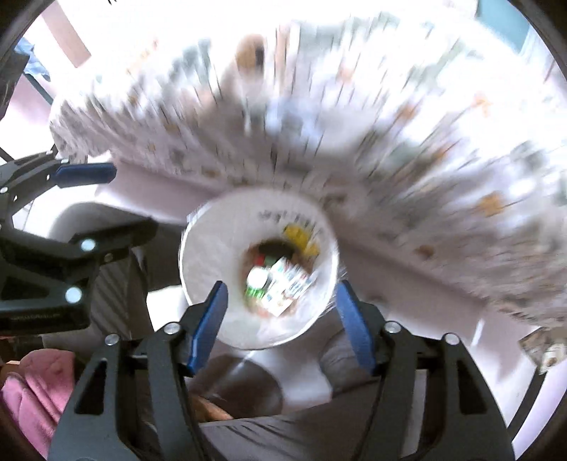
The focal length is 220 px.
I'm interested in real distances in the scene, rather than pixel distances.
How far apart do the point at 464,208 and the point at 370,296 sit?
0.45 metres

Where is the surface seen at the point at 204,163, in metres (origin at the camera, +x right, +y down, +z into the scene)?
(-0.115, -0.104, 0.303)

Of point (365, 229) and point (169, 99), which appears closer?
point (169, 99)

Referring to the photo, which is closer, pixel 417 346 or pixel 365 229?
pixel 417 346

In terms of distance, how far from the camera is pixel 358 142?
0.14m

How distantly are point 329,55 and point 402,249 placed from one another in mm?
284

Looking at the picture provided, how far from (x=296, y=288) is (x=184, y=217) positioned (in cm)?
43.6

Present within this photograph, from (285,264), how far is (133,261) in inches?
14.08

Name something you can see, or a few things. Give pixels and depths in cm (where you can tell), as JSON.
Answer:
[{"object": "pink cloth", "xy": [32, 390]}, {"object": "bin", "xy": [209, 244], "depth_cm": 39.7}]

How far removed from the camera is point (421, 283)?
0.51 metres

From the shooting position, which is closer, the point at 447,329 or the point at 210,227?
the point at 210,227

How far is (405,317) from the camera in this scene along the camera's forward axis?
0.49 meters

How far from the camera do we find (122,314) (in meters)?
0.21

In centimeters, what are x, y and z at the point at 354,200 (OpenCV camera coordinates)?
(7.4, -3.3, 20.8)

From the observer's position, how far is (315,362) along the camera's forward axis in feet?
1.63

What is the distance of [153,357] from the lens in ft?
0.18

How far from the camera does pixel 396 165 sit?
13.6cm

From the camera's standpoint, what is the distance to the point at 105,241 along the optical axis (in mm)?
79
